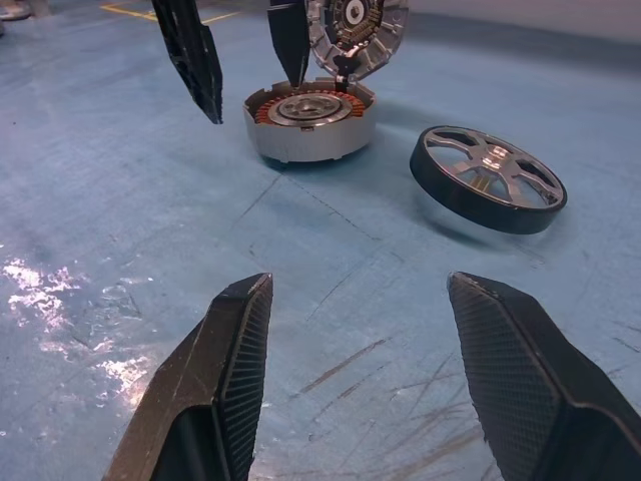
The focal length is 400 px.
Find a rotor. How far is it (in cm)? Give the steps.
Position in the image: (488, 178)
Endpoints: (415, 149), (557, 211)
Size in the image = √((557 - 415)² + (211 - 149)²) = 155 px
Physical size ≈ 7.7 cm
Depth = focal length · physical size / size in the image = 400 · 7.7 / 155 = 19.9 cm
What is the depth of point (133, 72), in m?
0.46
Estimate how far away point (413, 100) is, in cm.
35.2
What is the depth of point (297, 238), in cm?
21.8
